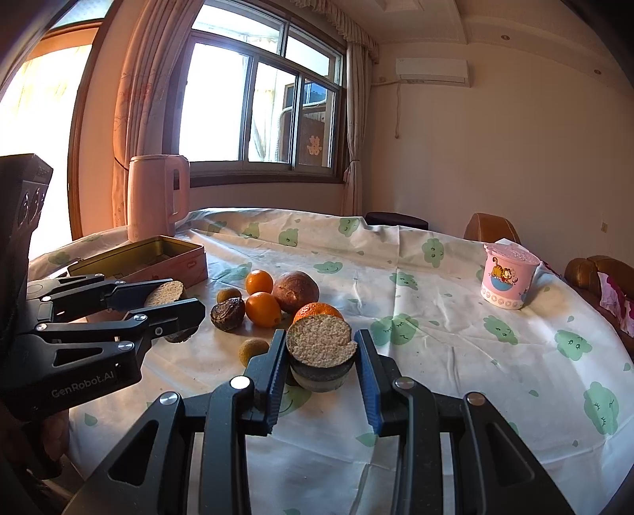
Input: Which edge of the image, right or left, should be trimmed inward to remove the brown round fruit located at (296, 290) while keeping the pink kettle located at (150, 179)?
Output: Right.
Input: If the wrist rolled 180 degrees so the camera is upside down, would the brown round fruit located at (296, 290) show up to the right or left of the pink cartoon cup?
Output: Right.
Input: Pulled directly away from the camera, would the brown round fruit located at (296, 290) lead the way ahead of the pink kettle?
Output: No.
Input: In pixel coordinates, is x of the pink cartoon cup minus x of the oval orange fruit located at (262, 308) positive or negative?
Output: Positive.
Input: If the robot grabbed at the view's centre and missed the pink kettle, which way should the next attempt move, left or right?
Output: Left.
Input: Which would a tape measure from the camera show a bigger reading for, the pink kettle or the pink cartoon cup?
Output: The pink kettle.
